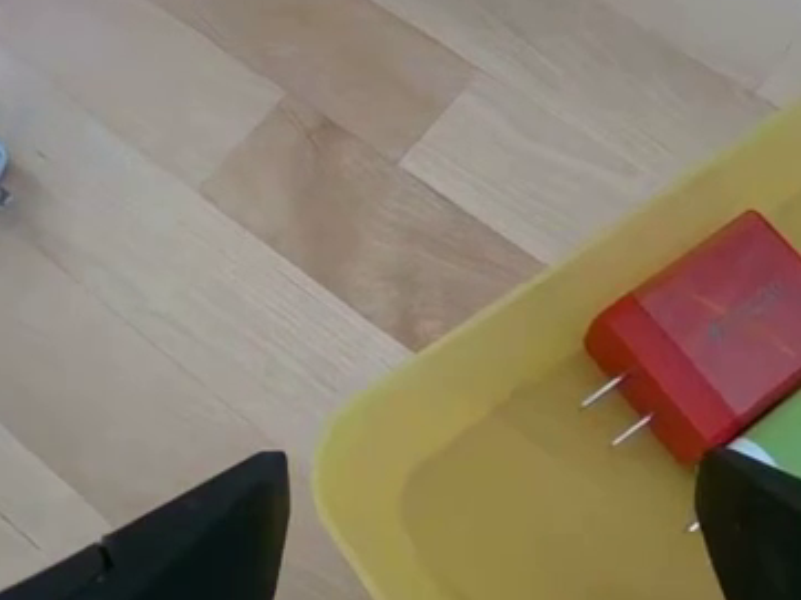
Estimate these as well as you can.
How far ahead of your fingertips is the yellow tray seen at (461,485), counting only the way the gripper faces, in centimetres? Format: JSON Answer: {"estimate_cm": 8.4}
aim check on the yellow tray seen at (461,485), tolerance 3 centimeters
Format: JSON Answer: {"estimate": false}
